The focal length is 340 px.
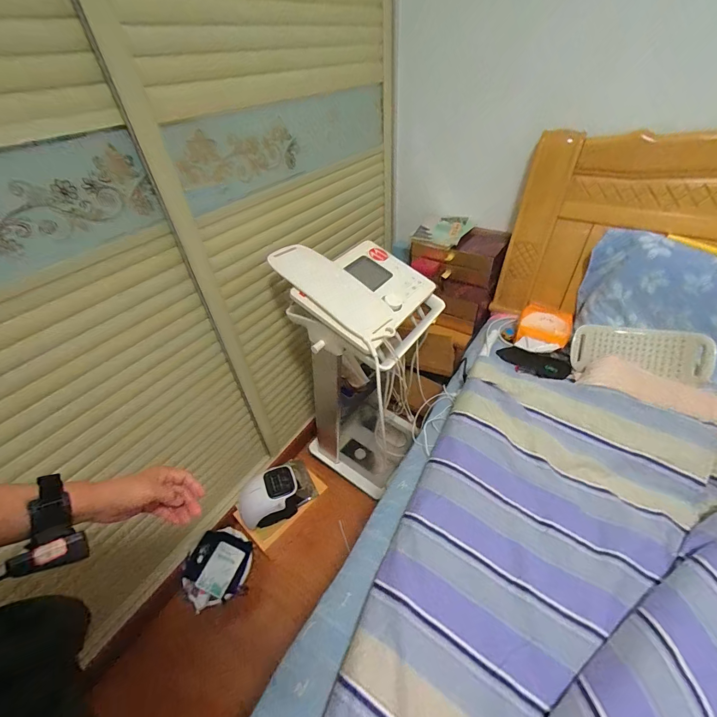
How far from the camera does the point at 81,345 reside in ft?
2.532

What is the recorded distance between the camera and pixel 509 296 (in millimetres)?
1261

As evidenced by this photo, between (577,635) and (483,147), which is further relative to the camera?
(483,147)

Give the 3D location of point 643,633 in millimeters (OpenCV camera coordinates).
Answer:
(460, 444, 551)

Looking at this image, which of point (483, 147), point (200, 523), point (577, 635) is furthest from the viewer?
point (483, 147)

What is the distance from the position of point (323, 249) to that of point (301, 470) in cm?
83.7

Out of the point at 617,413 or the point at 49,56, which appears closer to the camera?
the point at 49,56

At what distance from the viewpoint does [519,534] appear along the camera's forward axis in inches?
27.13

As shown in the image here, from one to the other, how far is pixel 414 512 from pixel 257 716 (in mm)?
424

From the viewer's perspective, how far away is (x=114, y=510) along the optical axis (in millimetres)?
441

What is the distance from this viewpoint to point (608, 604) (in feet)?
1.942

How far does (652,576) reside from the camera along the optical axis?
24.32 inches

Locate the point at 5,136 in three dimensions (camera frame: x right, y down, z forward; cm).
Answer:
(-63.0, -39.6, 60.8)

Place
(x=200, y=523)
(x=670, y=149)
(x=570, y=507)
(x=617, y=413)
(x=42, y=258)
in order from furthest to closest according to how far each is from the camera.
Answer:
(x=200, y=523) → (x=670, y=149) → (x=617, y=413) → (x=570, y=507) → (x=42, y=258)

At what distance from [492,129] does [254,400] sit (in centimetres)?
143.9

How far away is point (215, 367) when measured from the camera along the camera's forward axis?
3.432ft

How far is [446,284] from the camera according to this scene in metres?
1.313

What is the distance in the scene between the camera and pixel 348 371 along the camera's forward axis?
1086 mm

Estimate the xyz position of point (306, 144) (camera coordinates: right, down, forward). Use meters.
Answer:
(-0.149, -0.614, 0.979)

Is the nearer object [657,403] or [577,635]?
[577,635]

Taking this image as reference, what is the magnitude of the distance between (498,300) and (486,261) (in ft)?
0.507

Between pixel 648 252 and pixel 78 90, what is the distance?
1.369 meters

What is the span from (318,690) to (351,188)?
1352 mm
